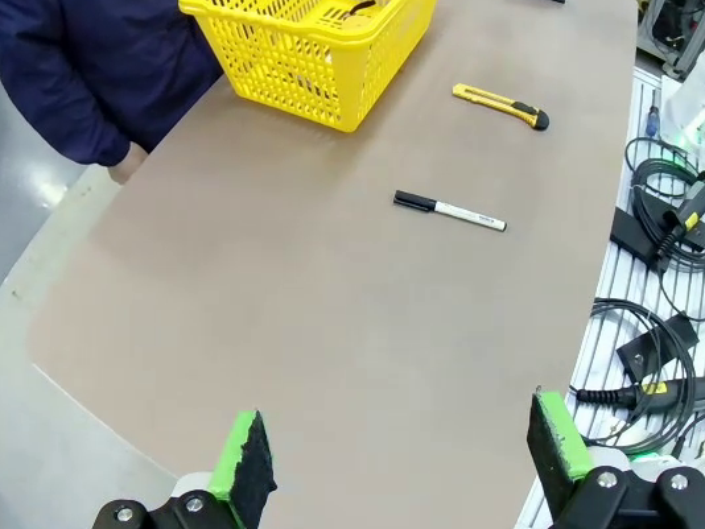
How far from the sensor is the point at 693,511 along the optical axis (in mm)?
71

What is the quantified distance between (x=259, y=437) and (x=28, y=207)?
6.728 feet

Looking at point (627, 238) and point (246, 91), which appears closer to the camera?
point (246, 91)

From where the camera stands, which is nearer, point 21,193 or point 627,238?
point 627,238

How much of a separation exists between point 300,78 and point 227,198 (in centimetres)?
17.0

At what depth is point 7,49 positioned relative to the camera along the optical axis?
49.0 cm

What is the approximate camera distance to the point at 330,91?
0.532 m

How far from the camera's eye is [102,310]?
509 mm

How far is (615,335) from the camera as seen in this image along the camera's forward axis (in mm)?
634

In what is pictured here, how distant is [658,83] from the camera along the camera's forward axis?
0.896m

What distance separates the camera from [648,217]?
2.302 ft

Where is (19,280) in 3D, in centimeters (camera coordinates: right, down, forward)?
(-126.7, 5.8, 151.4)

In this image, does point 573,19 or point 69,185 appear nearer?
point 573,19

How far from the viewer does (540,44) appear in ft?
2.335

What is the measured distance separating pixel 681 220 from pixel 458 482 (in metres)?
0.584

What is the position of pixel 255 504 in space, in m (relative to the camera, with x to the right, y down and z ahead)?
(-0.026, 0.064, 0.116)

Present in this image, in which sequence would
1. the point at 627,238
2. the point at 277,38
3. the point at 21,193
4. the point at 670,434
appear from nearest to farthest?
the point at 277,38, the point at 670,434, the point at 627,238, the point at 21,193

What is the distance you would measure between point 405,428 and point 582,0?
2.881 ft

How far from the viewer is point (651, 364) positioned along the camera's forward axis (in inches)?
23.31

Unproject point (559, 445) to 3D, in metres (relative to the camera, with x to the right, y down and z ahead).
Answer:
(0.051, 0.045, 0.105)

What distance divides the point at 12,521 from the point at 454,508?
5.000ft

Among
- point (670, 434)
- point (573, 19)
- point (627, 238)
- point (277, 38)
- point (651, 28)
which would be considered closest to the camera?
point (277, 38)

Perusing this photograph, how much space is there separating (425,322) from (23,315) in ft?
5.226
